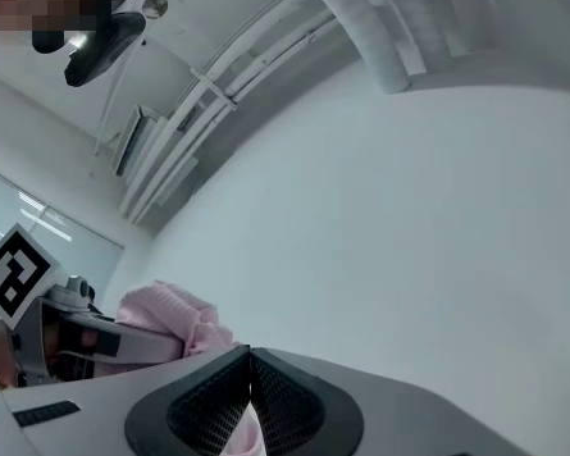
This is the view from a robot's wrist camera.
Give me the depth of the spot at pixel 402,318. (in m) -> Approximately 0.290 m
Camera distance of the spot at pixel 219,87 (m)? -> Approximately 1.143 m
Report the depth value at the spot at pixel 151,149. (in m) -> Approximately 1.370 m
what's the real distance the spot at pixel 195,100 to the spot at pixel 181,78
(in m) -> Approximately 0.718 m
